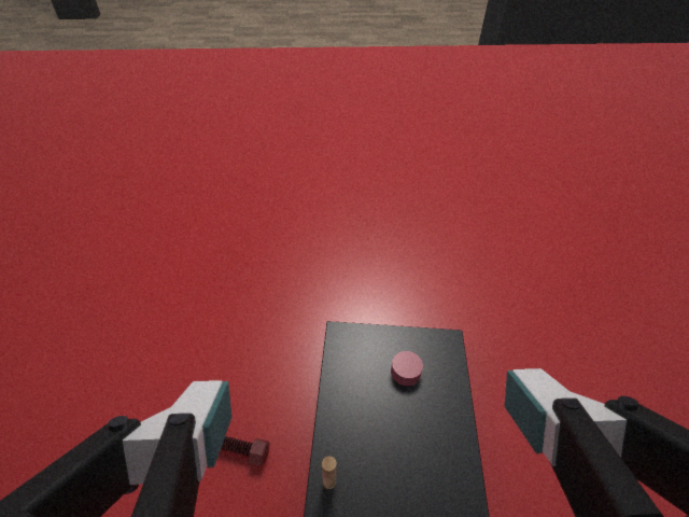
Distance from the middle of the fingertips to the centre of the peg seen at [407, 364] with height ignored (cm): 4.8
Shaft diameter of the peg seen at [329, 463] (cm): 0.5
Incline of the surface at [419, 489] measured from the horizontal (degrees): 0
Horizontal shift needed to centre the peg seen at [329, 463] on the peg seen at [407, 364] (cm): 6.1
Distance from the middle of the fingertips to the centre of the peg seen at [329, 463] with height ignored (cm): 1.4
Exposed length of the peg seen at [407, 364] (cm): 0.7
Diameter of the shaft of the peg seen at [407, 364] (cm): 1.4
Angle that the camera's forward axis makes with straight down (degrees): 45
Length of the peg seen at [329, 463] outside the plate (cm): 2.0
